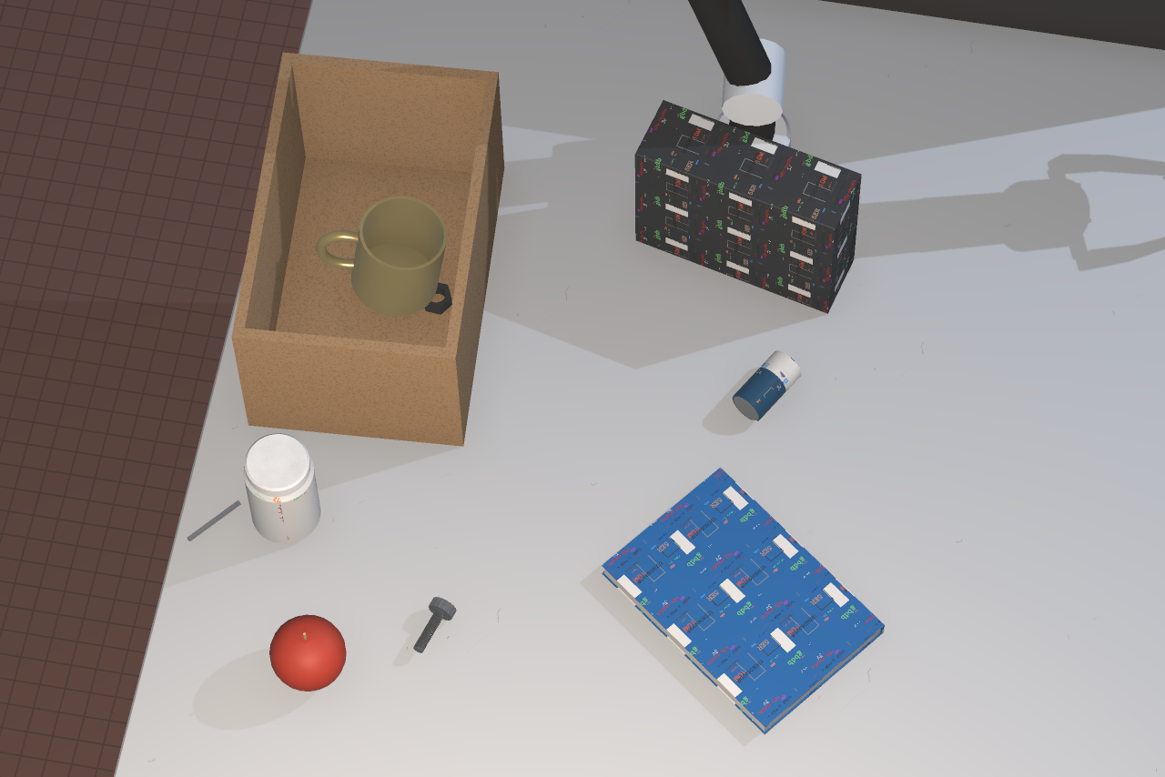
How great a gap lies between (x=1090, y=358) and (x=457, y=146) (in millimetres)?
625

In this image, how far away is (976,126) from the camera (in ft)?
12.665

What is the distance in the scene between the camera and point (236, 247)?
15.532ft

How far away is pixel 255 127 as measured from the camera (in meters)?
4.811

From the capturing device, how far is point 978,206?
3.818 meters

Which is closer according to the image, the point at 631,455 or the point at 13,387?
the point at 631,455

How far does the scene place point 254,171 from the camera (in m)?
4.783

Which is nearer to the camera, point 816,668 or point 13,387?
point 816,668

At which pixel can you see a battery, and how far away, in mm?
[766,386], 3695 mm

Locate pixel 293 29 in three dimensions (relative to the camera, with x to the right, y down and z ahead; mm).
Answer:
(-349, -434, 4876)

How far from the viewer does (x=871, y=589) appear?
11.921 feet

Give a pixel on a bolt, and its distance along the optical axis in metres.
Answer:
(439, 614), 3.611 metres

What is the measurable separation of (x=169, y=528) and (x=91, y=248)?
0.381m

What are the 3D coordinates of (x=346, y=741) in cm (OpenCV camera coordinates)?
(-20.9, 31.3, 357.1)

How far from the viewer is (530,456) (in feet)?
12.144

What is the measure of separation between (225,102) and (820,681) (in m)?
1.523

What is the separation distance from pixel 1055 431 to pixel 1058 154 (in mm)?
298

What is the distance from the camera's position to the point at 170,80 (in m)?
4.844
